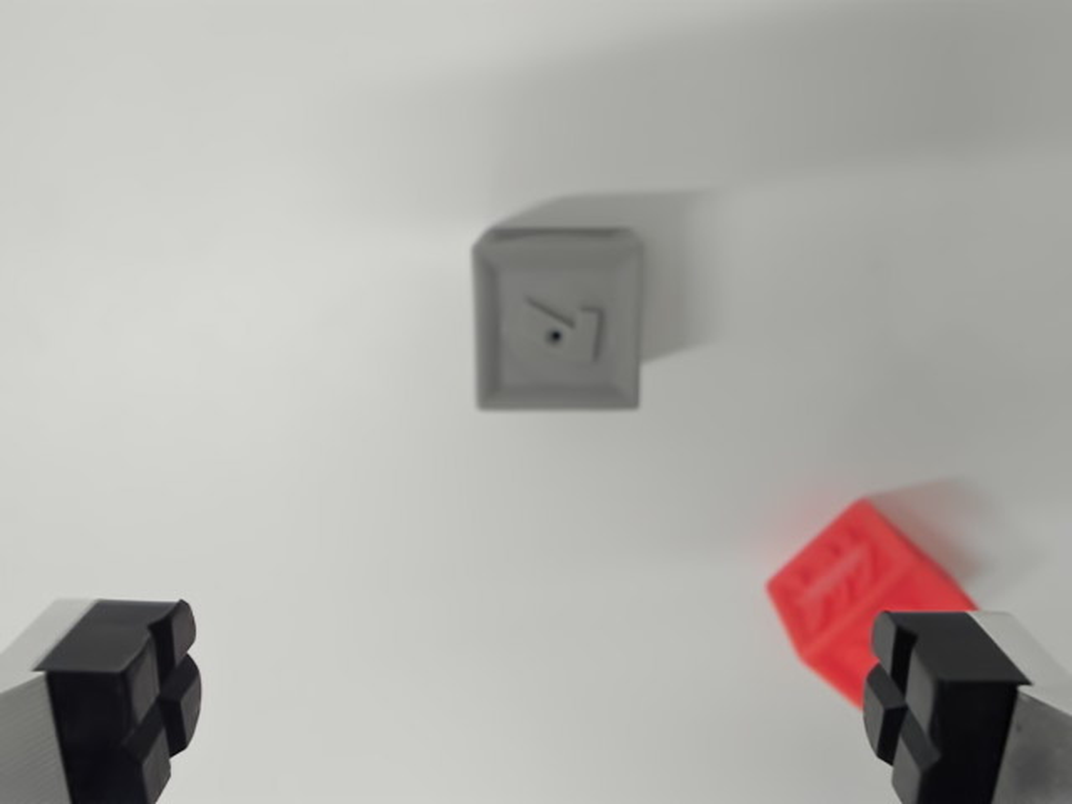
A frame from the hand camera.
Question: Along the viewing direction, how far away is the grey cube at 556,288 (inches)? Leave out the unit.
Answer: 10.7

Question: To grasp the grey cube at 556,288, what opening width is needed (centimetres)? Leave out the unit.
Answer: 5.2

